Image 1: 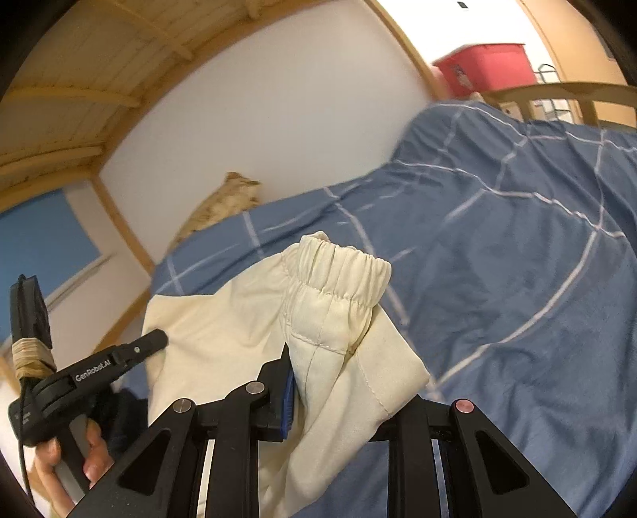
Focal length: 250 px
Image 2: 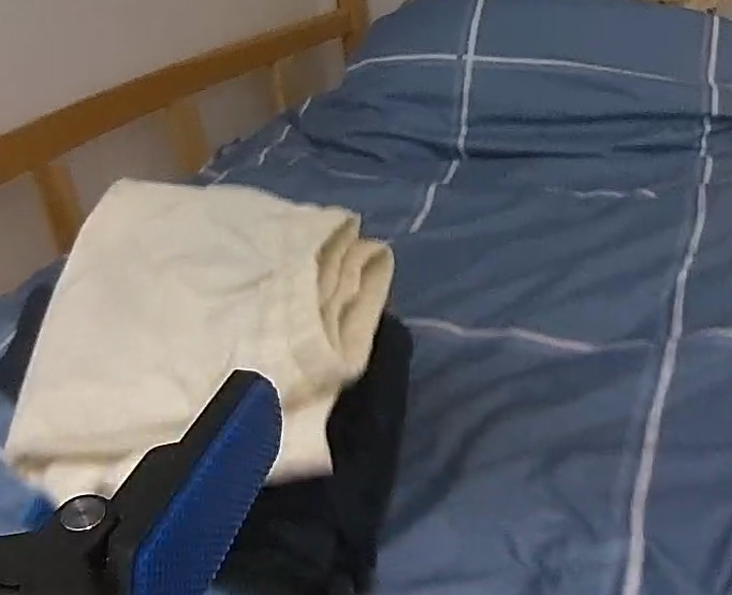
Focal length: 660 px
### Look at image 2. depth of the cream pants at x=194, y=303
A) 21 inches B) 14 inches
B) 14 inches

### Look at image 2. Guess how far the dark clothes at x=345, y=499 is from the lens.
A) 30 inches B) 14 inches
B) 14 inches

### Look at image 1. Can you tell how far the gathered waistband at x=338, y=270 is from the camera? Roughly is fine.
3 inches

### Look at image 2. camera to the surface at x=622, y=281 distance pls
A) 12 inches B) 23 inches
B) 23 inches

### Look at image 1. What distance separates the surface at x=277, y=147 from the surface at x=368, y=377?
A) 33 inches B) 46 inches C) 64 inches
B) 46 inches

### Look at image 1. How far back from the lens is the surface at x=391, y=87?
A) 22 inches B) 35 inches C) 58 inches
B) 35 inches

